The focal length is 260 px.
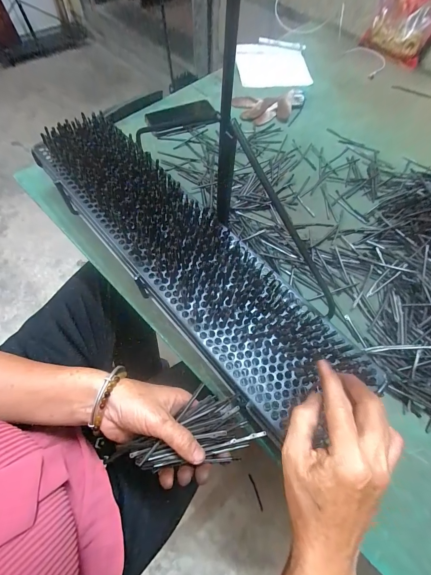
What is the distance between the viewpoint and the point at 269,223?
49.7 cm

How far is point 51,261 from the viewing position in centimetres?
112.9

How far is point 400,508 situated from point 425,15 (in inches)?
44.66

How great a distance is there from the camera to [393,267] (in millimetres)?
453

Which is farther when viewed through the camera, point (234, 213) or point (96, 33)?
point (96, 33)

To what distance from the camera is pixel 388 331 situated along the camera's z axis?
16.30 inches

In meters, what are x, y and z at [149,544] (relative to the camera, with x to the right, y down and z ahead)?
(-0.088, 0.343, 0.345)

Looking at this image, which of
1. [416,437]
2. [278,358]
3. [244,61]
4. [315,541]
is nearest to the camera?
[315,541]

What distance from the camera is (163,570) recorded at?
736 millimetres

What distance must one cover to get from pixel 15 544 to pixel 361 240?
583mm

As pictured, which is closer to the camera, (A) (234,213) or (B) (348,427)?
(B) (348,427)

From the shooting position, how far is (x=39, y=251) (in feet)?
3.809

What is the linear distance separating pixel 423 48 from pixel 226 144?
942 millimetres

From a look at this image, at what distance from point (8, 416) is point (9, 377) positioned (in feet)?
0.122

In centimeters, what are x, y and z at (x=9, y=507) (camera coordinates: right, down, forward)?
(-15.0, 15.9, 18.8)

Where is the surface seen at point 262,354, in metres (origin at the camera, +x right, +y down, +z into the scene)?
(0.056, 0.080, 0.307)

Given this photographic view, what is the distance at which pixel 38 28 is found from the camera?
1.725 m

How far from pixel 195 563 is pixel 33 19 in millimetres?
2940

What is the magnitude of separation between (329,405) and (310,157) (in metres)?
0.558

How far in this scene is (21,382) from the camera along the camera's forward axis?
26.6 centimetres

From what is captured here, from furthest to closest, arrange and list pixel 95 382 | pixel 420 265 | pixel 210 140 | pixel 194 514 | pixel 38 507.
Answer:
pixel 194 514, pixel 210 140, pixel 420 265, pixel 95 382, pixel 38 507

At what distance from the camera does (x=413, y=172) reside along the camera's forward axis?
564 mm

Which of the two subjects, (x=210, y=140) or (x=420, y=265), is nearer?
(x=420, y=265)
